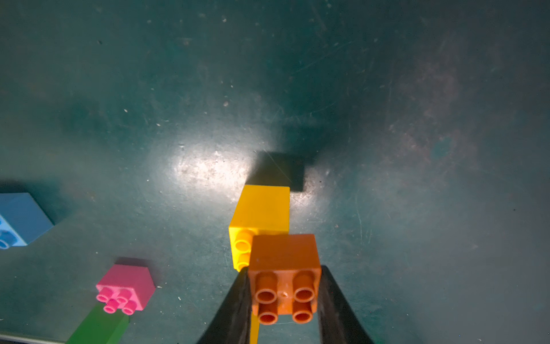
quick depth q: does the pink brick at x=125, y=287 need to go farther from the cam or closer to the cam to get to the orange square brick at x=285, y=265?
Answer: closer
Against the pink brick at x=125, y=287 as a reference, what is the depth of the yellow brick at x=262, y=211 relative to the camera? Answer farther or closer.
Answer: closer
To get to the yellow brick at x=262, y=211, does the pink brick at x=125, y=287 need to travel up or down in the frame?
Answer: up
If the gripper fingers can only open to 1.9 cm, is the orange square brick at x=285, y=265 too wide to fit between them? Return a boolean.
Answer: true
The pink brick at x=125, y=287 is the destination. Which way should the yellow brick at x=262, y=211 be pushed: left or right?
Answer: left
